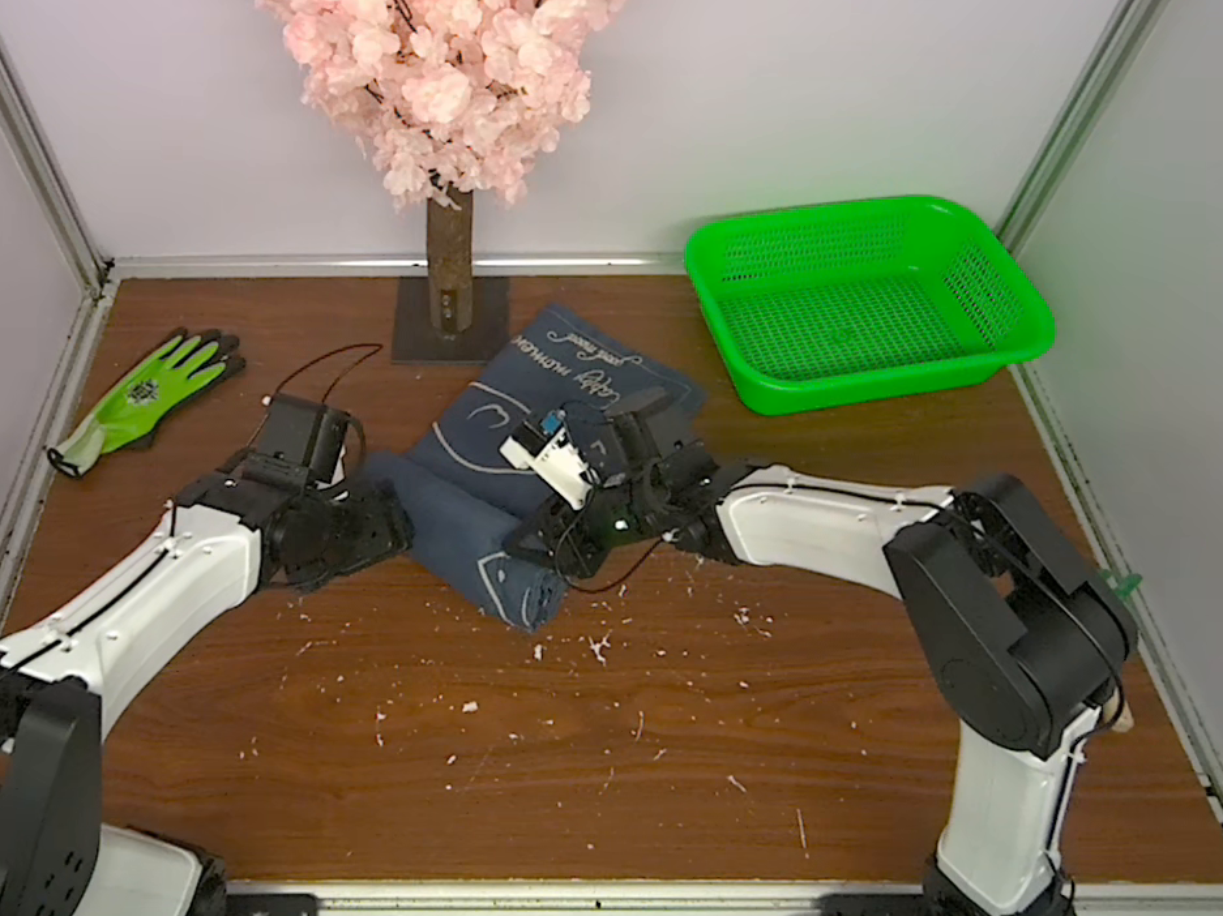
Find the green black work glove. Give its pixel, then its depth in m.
(193, 360), 1.115 m
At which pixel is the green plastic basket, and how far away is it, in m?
(872, 300), 1.189 m
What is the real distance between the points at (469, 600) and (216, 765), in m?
0.27
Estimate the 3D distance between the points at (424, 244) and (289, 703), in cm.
50.2
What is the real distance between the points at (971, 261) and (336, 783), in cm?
92.5
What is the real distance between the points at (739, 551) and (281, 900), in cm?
46.9
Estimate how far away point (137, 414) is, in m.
1.08
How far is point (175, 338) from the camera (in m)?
1.14
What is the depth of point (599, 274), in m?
1.25
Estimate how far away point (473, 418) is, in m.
1.07
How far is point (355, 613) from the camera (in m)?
0.93
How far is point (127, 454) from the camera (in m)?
1.05
